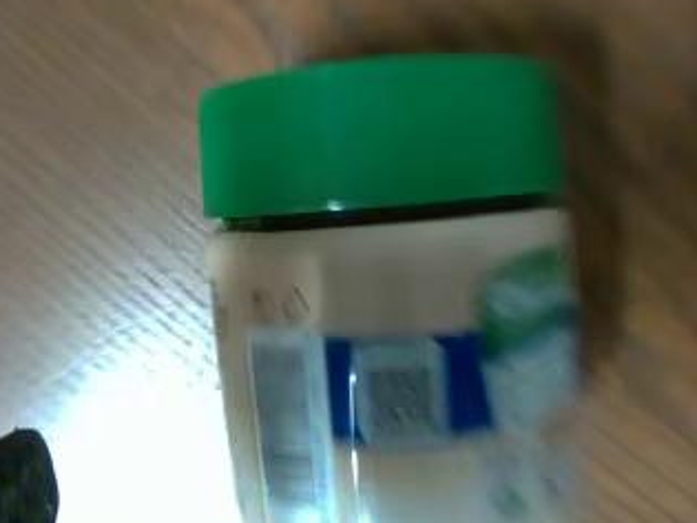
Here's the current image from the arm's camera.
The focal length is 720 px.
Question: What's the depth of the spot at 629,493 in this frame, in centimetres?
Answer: I'd say 17.3 centimetres.

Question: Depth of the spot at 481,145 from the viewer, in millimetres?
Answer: Somewhere near 103 millimetres.

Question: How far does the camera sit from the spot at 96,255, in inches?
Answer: It's roughly 6.9 inches from the lens.

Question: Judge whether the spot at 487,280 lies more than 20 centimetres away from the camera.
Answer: nope

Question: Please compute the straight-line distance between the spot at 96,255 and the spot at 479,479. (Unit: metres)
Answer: Looks like 0.111 metres.

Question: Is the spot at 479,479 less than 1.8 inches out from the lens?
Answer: nope

